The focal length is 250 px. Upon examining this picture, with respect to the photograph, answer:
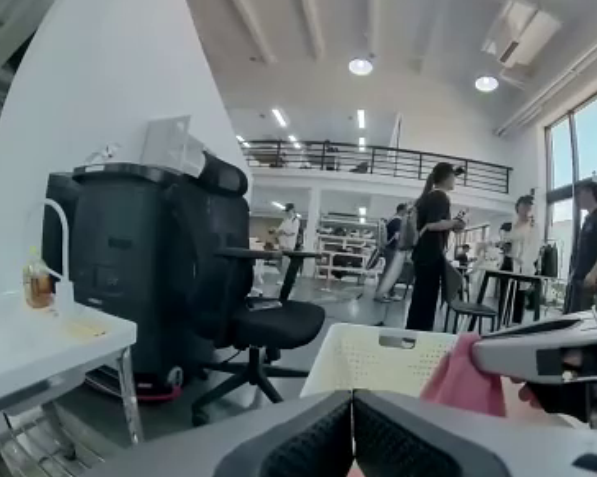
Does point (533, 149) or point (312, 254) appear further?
point (533, 149)

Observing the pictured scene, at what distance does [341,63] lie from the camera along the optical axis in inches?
238.52

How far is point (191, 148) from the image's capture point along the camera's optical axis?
2.764 metres

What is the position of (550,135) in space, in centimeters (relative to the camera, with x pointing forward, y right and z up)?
(369.0, 546.6, 256.2)

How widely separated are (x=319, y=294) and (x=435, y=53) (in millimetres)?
6064

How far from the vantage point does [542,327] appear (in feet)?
0.454

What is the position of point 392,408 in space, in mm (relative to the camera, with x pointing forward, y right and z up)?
(75, 34, -64)

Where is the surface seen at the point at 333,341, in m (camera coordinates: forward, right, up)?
(0.409, 0.059, -0.182)

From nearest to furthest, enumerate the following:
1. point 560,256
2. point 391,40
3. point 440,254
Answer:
point 440,254 < point 560,256 < point 391,40

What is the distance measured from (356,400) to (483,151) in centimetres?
740.2

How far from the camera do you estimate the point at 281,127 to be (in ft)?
23.189

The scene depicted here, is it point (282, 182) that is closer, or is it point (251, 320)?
point (251, 320)

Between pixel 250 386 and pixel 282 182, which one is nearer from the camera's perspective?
pixel 250 386

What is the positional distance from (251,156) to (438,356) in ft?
24.088

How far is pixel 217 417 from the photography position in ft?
3.062

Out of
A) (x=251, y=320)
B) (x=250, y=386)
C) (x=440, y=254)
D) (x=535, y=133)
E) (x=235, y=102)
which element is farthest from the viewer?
(x=235, y=102)

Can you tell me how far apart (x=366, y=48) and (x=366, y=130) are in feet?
7.091

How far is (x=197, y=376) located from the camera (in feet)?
3.906

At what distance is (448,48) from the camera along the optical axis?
14.086ft

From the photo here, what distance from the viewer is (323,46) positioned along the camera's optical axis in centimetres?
576.6

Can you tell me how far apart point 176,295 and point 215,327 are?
310 millimetres

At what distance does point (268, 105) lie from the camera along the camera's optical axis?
22.054 ft

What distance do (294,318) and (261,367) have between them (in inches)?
12.03
